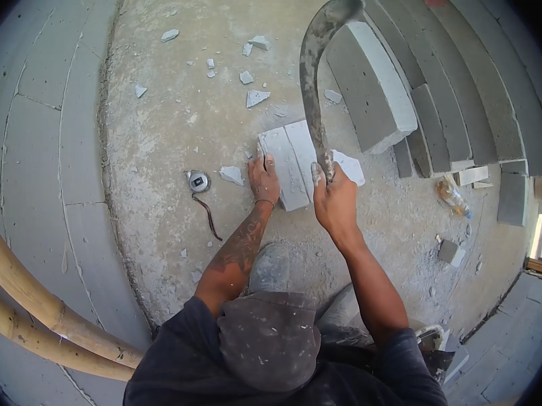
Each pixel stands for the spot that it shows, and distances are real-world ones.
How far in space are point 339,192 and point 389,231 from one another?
39.4 cm

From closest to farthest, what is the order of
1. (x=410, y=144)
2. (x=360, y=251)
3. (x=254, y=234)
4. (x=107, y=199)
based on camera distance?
(x=360, y=251), (x=254, y=234), (x=410, y=144), (x=107, y=199)

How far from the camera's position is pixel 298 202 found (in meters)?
0.487

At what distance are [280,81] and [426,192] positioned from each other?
593 mm

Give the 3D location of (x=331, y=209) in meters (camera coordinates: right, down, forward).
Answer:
(0.089, 0.009, 0.301)

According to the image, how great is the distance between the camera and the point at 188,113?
0.540 m

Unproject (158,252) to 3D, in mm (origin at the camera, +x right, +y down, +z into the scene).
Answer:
(-340, 149, 552)

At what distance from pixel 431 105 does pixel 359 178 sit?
0.911 ft

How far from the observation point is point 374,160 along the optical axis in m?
0.555

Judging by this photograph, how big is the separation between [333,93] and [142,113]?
59.8 centimetres

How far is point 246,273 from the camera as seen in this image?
0.369 m

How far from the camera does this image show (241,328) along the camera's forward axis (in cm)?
17.3

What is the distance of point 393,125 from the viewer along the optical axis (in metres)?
0.372

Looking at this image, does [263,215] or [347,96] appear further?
[347,96]

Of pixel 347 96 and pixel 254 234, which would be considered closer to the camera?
pixel 254 234

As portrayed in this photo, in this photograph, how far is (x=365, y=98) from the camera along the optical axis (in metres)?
0.437

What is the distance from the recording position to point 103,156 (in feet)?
1.695

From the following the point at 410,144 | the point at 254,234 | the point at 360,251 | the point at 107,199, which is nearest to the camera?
the point at 360,251

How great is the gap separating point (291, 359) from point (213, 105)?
1.987ft

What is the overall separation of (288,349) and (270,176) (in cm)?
36.4

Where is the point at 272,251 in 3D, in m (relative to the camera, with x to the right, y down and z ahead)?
(0.004, 0.123, 0.521)

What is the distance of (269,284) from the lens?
1.652 ft

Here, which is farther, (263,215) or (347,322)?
(347,322)
